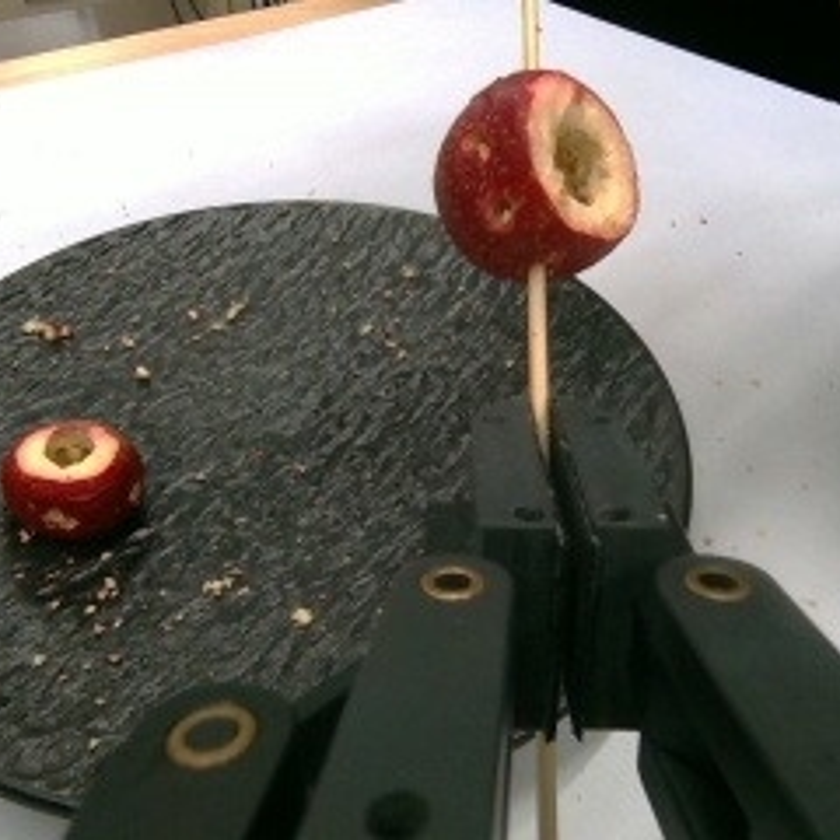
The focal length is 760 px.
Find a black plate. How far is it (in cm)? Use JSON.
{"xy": [323, 341], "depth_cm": 23.7}
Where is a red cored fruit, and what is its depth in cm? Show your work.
Location: (71, 463)
Opposite edges: (71, 421), (71, 537)
Size in pixels = 537 − 421 = 116 px
Real size ≈ 2.7 cm
Depth = focal length × real size ÷ size in pixels = 760 × 2.7 ÷ 116 = 17.7 cm
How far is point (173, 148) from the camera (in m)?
0.341
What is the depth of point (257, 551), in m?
0.181
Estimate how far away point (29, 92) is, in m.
0.373
